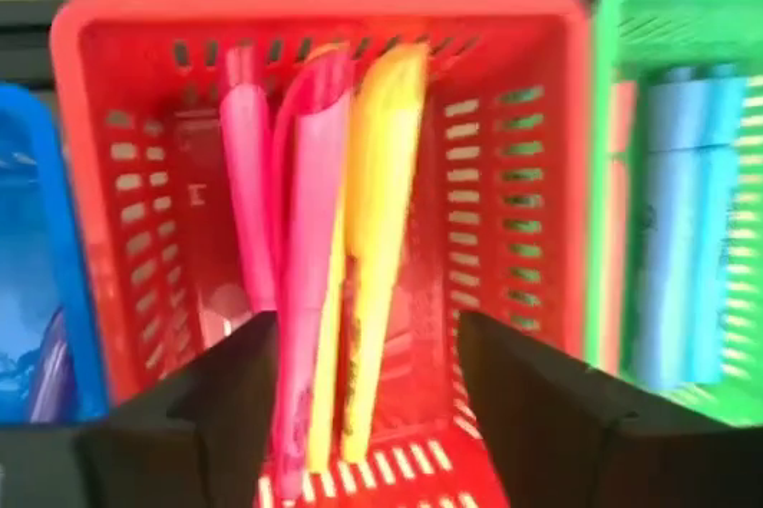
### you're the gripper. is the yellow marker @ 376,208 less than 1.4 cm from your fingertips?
no

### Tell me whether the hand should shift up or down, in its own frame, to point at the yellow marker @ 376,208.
up

